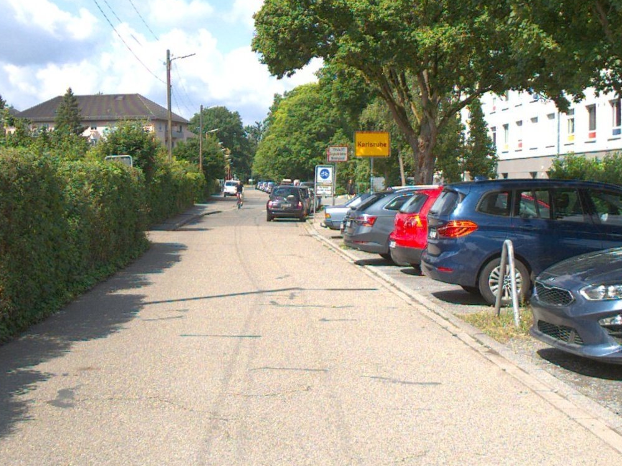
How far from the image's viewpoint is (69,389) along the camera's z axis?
757 cm

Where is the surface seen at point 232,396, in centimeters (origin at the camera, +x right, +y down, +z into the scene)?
(-58, 114, 739)

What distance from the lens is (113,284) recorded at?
15632mm

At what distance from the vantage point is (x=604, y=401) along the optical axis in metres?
7.47

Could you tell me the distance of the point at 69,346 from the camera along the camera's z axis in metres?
9.55

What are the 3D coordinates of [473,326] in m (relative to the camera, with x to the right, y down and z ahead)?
(1.79, 0.98, 11.24)

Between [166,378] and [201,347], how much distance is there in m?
1.63

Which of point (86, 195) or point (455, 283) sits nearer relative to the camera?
point (455, 283)

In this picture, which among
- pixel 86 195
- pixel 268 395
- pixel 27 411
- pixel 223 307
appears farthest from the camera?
pixel 86 195

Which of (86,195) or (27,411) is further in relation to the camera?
(86,195)

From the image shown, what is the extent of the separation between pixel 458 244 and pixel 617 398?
573cm

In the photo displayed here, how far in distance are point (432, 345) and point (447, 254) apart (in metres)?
3.49

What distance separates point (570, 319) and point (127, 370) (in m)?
3.70

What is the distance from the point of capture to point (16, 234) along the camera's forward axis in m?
9.98

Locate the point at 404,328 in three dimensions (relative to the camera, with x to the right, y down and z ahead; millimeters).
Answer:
(1020, 992, 11082)

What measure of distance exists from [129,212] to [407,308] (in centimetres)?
861

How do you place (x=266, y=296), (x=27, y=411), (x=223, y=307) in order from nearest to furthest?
(x=27, y=411) → (x=223, y=307) → (x=266, y=296)

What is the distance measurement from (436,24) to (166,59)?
26.1 metres

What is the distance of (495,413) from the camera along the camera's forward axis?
6.94 meters

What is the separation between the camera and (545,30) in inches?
443

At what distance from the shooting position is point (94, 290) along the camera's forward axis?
14.6 meters

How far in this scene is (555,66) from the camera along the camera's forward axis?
458 inches

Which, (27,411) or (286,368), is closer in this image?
(27,411)
